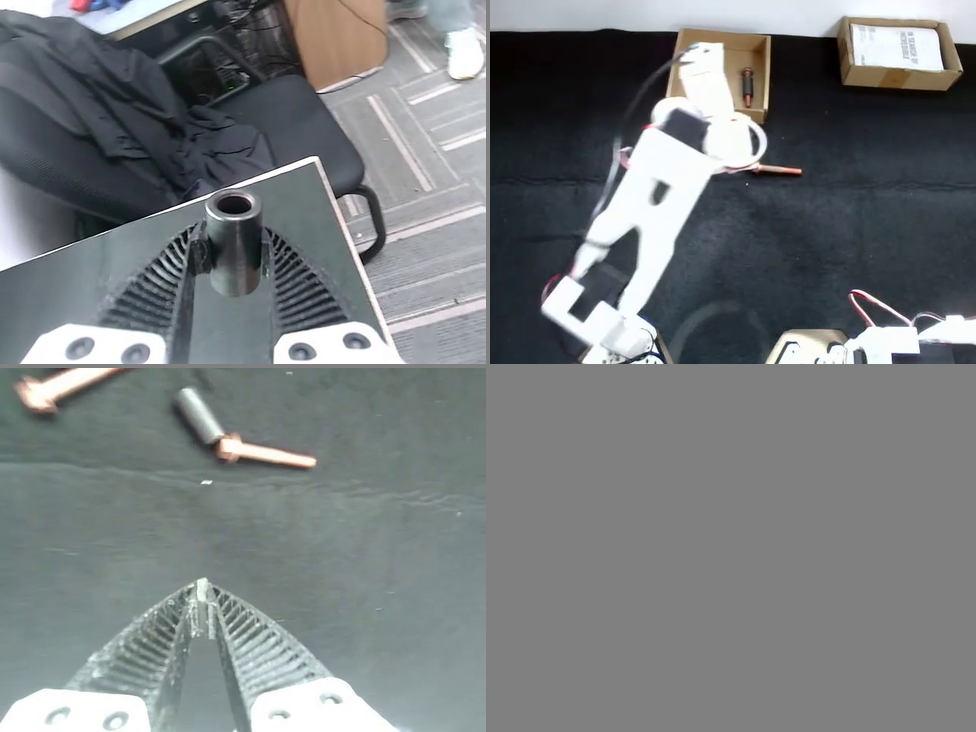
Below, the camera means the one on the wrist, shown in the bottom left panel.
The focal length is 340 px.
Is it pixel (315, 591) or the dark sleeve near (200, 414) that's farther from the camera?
Pixel (315, 591).
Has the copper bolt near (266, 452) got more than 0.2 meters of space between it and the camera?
Yes.
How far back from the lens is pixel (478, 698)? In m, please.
0.344 meters.
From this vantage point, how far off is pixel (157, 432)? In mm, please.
233 millimeters.
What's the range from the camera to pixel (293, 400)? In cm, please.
25.1 centimeters.
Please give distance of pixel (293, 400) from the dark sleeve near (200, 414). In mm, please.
70 millimeters.
